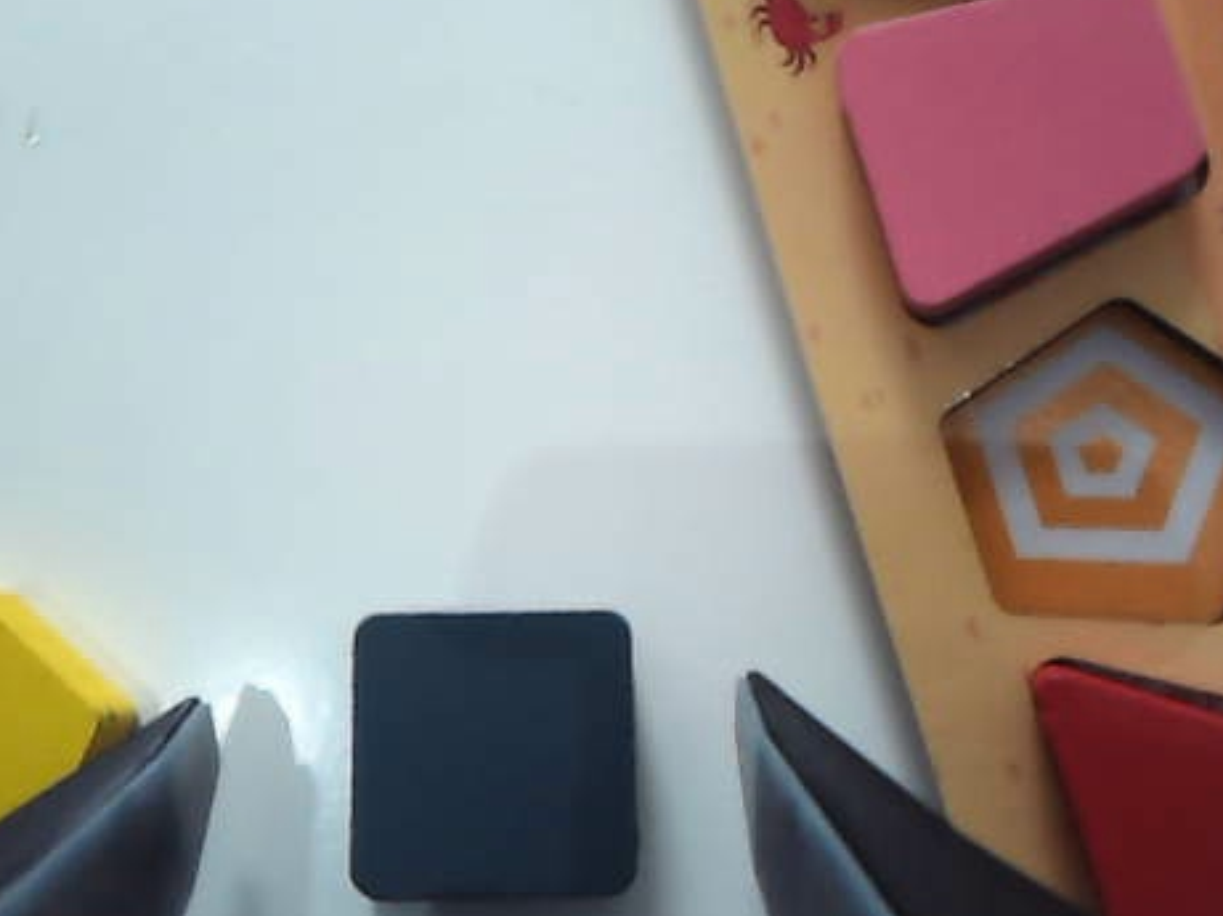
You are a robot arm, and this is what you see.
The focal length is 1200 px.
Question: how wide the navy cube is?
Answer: I'd say 1.3 inches.

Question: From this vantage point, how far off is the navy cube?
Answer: 5.3 inches from the camera.

